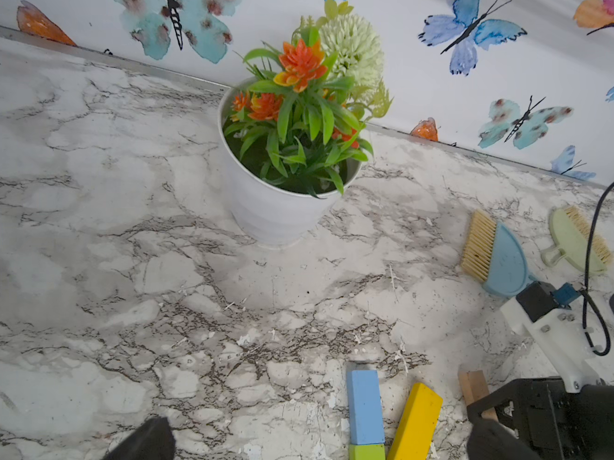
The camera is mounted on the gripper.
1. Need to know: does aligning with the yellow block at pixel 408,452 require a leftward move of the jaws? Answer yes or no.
no
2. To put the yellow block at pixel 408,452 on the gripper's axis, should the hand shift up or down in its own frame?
down
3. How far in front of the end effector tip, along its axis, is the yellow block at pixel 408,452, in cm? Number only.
11.9
